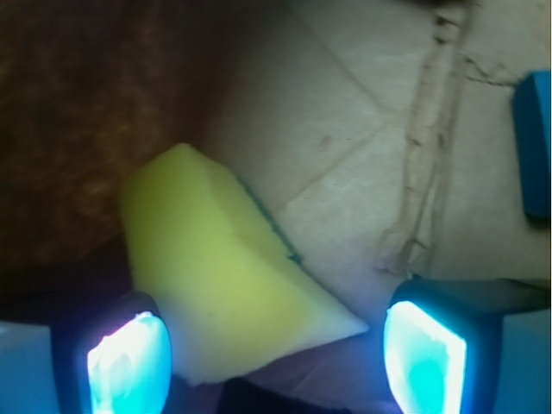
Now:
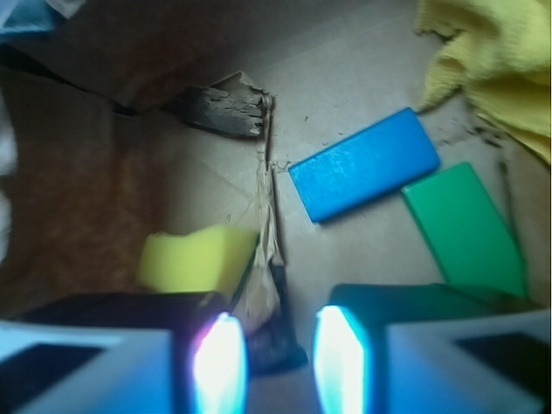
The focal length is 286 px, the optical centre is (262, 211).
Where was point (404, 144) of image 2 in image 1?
out of view
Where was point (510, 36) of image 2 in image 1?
out of view
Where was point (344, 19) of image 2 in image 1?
out of view
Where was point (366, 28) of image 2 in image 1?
out of view
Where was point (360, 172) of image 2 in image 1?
out of view
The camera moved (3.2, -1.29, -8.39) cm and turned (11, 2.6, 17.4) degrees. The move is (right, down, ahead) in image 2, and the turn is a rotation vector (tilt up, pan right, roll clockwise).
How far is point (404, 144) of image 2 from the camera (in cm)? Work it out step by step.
In image 1: out of view, so can't triangulate
Depth by eye ≈ 11.4 cm
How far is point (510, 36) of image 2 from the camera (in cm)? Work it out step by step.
In image 1: out of view, so can't triangulate
Depth by eye ≈ 8.9 cm
